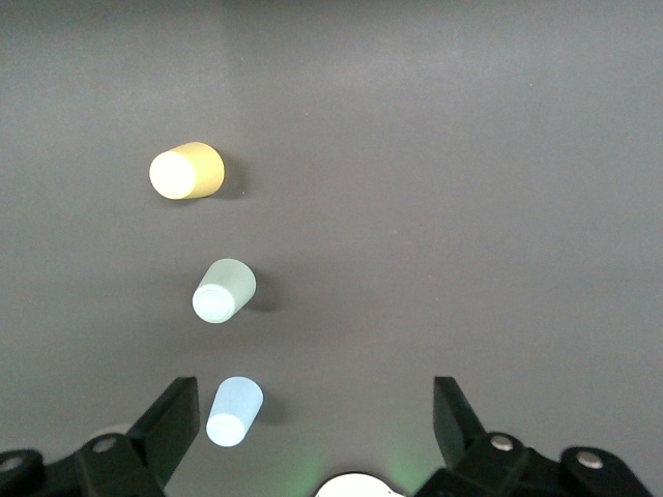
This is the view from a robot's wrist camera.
[request] Verify: the grey-green cup located at 223,290 has smaller depth from the camera than the blue cup located at 234,411. Return JSON.
[reply] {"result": true}
[request] What's the distance from my viewpoint to pixel 329,96, in metres? Return JSON.
[reply] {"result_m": 0.527}
[request] How far away from the viewer does the yellow cup located at 186,171 sit, in metres? Return JSON.
[reply] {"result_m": 0.471}
[request] Estimate depth: pixel 404,454. (in metres) Return JSON.
[reply] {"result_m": 0.680}
[request] How far apart, point to point, are the yellow cup located at 186,171 and the grey-green cup located at 223,290, in metres? Return JSON.
[reply] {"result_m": 0.150}
[request] Is pixel 547,61 less than 1 m away from where the picture was taken? Return JSON.
[reply] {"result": true}
[request] Measure the straight-line distance from the blue cup located at 234,411 to pixel 547,61. (in metres) Return JSON.
[reply] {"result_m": 0.637}
